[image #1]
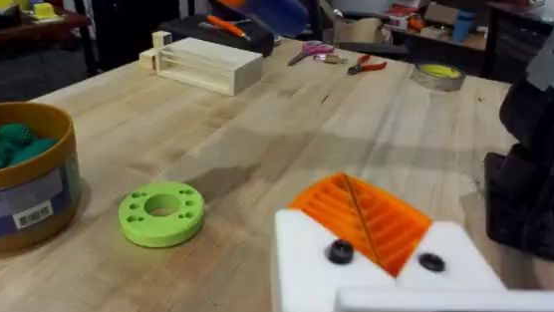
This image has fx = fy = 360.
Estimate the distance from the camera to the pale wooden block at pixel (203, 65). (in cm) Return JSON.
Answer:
{"answer_cm": 68.8}
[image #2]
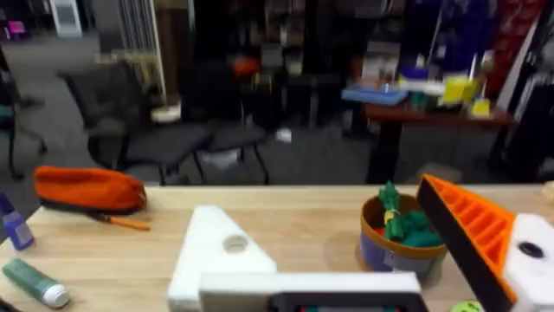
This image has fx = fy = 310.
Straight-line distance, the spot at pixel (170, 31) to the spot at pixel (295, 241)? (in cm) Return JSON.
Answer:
{"answer_cm": 338.2}
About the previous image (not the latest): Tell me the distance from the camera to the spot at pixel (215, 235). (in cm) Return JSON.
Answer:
{"answer_cm": 37.9}
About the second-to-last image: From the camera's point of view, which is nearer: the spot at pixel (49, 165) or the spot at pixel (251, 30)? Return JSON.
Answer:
{"answer": "spot at pixel (49, 165)"}
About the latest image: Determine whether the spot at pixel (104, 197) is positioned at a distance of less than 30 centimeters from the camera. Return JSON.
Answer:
{"answer": false}
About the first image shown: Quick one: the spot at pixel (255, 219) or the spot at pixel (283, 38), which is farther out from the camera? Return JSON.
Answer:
{"answer": "spot at pixel (283, 38)"}
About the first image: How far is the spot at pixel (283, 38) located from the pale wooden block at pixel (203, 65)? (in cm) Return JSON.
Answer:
{"answer_cm": 40.8}
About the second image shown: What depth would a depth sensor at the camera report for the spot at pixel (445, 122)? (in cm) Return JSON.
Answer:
{"answer_cm": 146.8}
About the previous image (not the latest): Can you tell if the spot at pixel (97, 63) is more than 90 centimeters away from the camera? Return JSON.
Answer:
{"answer": true}
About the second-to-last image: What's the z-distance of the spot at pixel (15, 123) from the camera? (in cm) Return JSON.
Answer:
{"answer_cm": 38.2}
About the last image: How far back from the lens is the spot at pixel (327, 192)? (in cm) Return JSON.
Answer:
{"answer_cm": 73.1}
